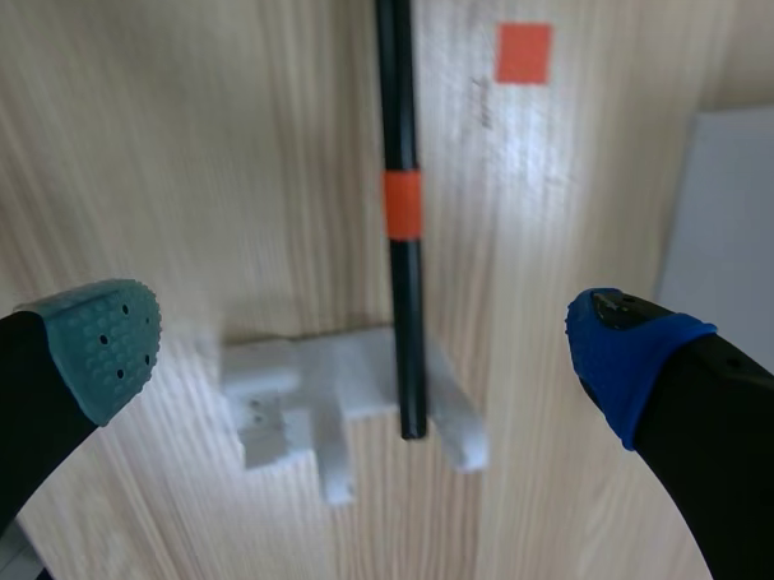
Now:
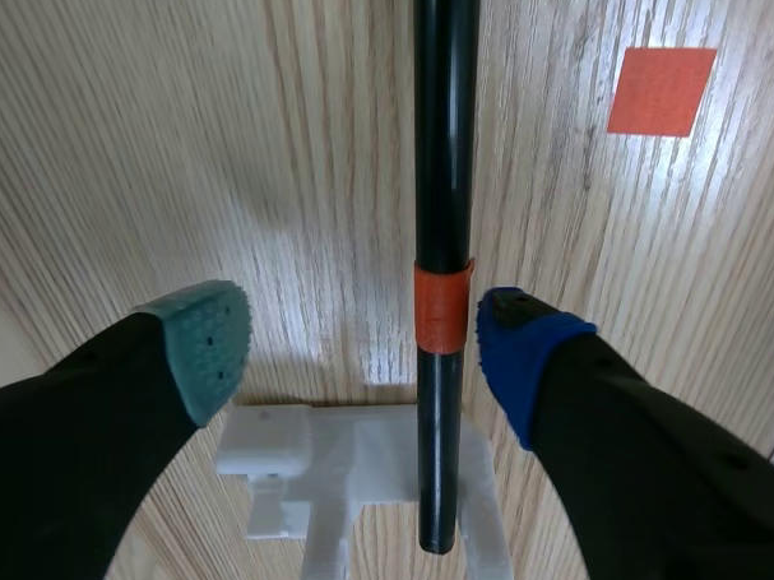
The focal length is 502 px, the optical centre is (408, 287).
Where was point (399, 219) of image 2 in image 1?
[358, 160]
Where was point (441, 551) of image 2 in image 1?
[422, 439]
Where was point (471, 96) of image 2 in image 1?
[412, 46]
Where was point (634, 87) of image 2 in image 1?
[508, 51]
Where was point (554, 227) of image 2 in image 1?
[469, 159]
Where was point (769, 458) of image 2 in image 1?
hidden
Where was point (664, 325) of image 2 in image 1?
[555, 235]
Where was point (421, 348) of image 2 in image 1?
[395, 240]
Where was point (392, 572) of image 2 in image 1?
[365, 532]
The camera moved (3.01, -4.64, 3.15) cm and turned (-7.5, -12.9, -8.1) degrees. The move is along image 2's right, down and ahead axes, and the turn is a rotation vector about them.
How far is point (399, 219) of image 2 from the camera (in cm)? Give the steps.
Match in image 1: (358, 160)
Lens distortion: small
Without the rotation = (358, 160) rotated by (7.5, 12.9, 8.1) degrees = (496, 88)
Disparity in y = 88 - 219 = -131 px
Pixels from centre = 88 - 287 = -199 px
Depth = (focal length * move down - pixels from centre * move ahead) / disparity = (502 * (-4.64) - (-199) * 3.15) / (-131) = (-2329.28 - (-626.85)) / (-131) = -1702.43 / (-131) = 13.0 cm
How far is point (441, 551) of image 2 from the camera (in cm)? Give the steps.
Match in image 1: (422, 439)
Lens distortion: small
Without the rotation = (422, 439) rotated by (7.5, 12.9, 8.1) degrees = (518, 381)
Disparity in y = 381 - 551 = -170 px
Pixels from centre = 381 - 287 = 94 px
Depth = (focal length * move down - pixels from centre * move ahead) / disparity = (502 * (-4.64) - 94 * 3.15) / (-170) = (-2329.28 - 296.1) / (-170) = -2625.38 / (-170) = 15.4 cm
